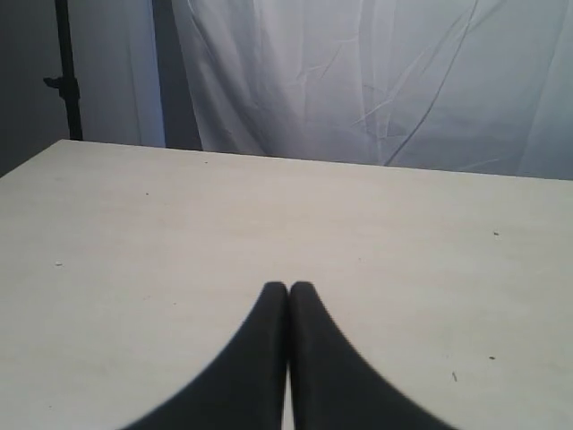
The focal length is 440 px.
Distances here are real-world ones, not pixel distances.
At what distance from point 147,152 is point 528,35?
619 mm

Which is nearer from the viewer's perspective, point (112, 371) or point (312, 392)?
point (312, 392)

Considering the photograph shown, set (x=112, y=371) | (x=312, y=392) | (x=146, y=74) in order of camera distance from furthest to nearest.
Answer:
(x=146, y=74), (x=112, y=371), (x=312, y=392)

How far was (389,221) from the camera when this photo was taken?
0.534m

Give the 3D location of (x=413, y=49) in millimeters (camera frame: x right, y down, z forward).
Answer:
(208, -236, 723)

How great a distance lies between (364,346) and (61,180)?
45.0 cm

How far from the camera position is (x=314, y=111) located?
799 mm

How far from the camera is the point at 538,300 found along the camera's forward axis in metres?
0.419

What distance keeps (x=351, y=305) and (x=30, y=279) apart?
29.7 cm

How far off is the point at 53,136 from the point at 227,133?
1.188ft

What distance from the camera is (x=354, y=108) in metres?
0.783

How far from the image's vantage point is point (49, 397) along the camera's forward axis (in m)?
0.306

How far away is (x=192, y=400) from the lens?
0.065 metres

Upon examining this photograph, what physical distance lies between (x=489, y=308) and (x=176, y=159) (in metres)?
0.464

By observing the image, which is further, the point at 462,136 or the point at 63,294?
the point at 462,136

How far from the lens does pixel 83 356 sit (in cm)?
33.8

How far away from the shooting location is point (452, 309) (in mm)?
403

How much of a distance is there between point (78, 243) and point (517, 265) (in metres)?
0.461

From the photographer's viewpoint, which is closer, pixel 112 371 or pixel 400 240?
pixel 112 371

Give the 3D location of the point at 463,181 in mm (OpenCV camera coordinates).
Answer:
(260, -20, 648)

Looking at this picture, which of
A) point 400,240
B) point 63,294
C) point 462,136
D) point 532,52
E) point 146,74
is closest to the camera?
point 63,294

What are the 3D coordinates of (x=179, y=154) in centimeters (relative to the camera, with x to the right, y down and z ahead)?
(-16.5, -6.3, 68.5)

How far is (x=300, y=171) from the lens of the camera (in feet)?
2.131
